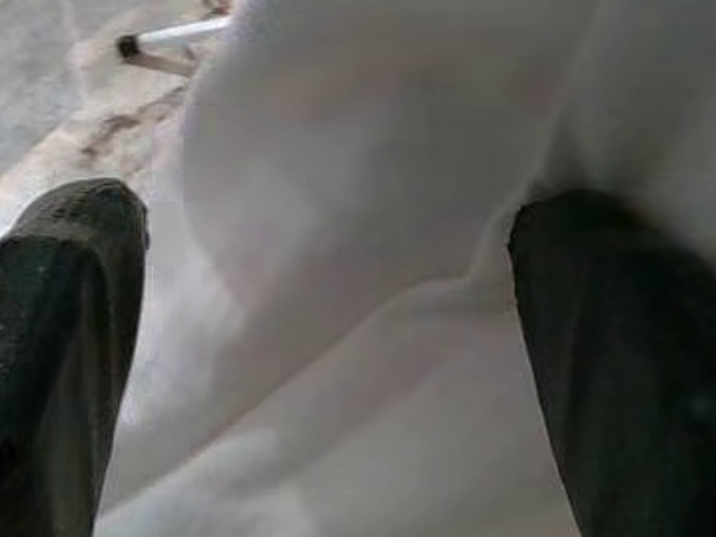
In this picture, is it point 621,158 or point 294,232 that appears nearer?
point 621,158

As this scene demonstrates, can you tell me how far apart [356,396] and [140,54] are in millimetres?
1007

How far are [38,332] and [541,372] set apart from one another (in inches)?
2.07

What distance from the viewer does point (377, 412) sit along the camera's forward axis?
0.389 feet

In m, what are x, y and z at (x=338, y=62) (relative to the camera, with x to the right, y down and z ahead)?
(-0.002, -0.024, 0.096)

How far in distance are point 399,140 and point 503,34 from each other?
1.8 cm

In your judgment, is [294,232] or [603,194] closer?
[603,194]

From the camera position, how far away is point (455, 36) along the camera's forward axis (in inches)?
3.59

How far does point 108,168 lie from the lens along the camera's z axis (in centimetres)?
94.7

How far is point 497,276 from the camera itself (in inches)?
4.06

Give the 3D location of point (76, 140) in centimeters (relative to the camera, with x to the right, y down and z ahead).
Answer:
(-34.1, -15.3, 95.6)

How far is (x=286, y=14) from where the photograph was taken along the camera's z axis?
93 mm

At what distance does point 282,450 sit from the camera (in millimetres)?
145

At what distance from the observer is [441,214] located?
0.342 ft

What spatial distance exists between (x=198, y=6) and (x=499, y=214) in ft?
3.635

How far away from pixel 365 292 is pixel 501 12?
0.137ft

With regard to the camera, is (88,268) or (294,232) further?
(294,232)

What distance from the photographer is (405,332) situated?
0.112 m

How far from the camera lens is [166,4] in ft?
3.626

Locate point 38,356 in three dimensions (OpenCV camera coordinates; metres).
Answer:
(-0.024, 0.007, 0.061)
